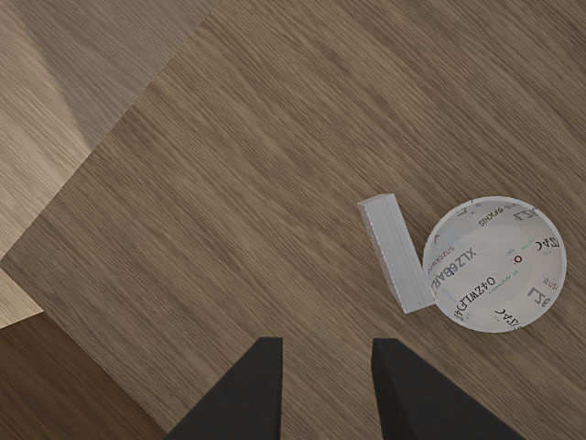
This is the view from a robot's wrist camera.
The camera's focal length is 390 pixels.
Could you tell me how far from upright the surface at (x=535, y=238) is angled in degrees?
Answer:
42 deg
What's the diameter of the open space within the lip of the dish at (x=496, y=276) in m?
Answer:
0.120 meters
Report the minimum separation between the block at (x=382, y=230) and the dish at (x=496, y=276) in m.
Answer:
0.006 meters
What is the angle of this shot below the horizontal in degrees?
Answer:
83 deg
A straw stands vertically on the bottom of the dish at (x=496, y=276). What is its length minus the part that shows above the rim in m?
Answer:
0.024 meters
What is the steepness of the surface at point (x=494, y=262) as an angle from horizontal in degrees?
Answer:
0 deg
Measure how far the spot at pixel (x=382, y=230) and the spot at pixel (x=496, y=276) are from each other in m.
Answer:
0.154 meters
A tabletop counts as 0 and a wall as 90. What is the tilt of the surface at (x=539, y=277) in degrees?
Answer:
50 deg
